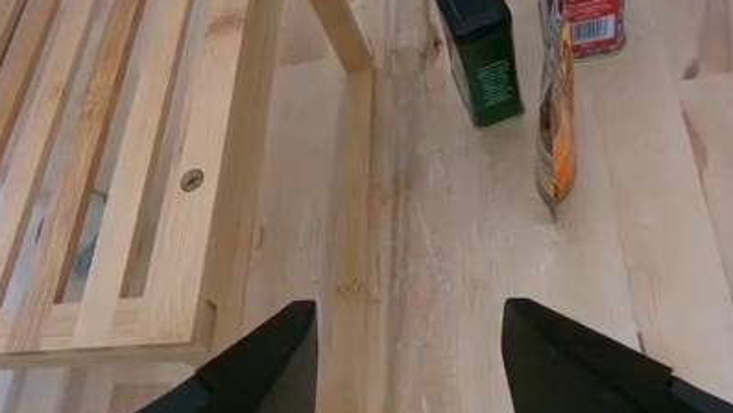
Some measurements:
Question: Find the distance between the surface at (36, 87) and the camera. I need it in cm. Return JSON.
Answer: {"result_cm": 27.2}

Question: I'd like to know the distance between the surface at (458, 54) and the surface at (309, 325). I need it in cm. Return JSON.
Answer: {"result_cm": 27.0}

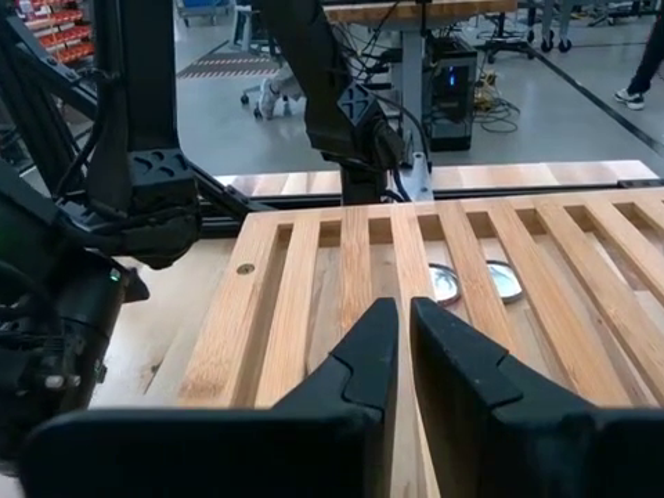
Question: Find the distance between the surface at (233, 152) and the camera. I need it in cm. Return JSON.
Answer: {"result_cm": 267.2}

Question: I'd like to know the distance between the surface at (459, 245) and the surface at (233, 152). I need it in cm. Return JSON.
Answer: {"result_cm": 259.9}

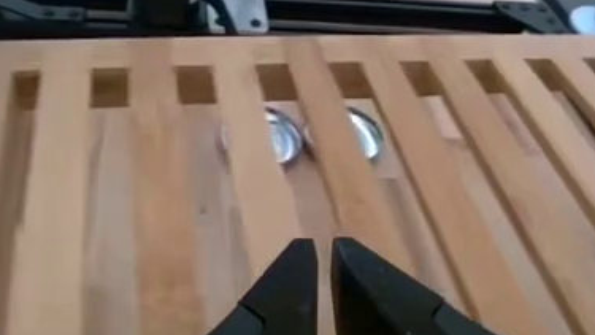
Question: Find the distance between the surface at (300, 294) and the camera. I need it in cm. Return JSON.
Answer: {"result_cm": 7.7}

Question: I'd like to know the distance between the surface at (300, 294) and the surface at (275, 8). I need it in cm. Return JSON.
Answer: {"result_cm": 43.0}

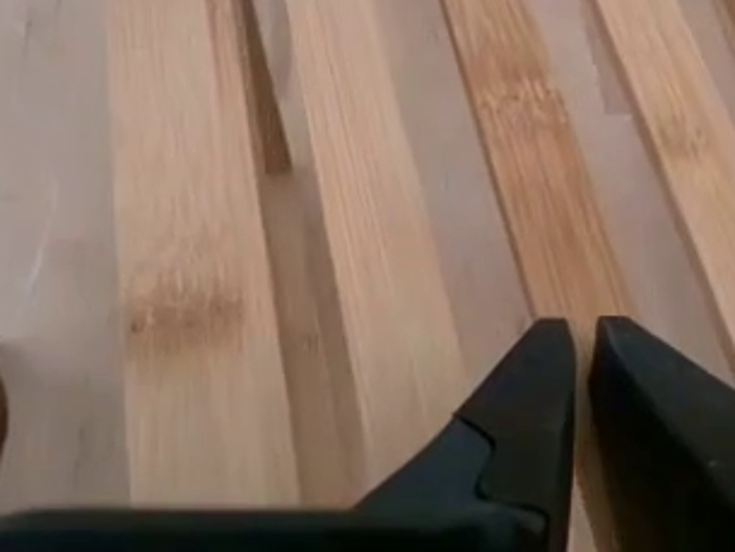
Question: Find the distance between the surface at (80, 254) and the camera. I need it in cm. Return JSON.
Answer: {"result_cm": 29.4}

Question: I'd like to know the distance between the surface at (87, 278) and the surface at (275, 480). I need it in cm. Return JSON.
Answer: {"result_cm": 21.2}

